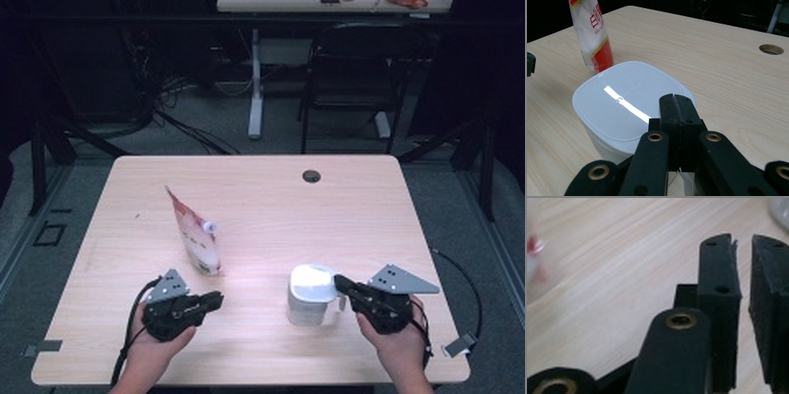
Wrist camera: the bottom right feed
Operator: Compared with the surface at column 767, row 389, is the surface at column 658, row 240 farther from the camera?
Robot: yes
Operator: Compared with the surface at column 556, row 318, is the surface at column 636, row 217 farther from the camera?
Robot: yes
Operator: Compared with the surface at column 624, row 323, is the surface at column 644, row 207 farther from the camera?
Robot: yes
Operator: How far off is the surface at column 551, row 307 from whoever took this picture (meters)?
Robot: I'd say 0.203 m.
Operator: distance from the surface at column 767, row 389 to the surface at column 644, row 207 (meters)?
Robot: About 0.140 m, straight-line.
